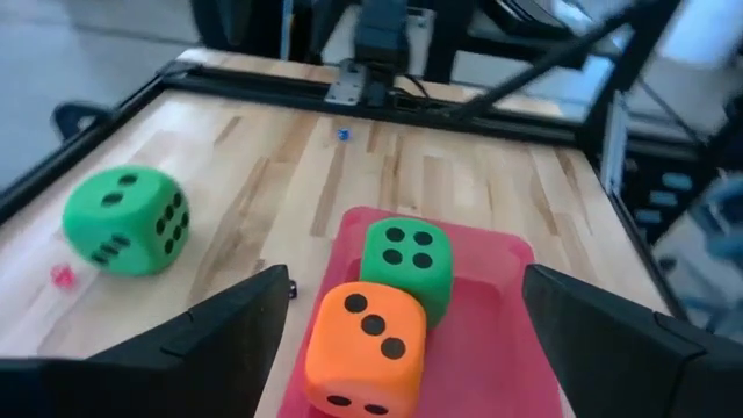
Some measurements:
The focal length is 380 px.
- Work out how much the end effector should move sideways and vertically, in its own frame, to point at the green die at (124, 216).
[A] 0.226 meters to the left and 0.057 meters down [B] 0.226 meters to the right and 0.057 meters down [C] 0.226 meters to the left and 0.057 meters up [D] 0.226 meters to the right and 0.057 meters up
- A
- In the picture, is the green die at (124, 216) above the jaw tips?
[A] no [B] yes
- B
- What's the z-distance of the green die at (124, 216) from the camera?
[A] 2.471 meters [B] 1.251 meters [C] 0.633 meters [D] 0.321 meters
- D
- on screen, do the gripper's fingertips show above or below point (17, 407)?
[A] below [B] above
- B
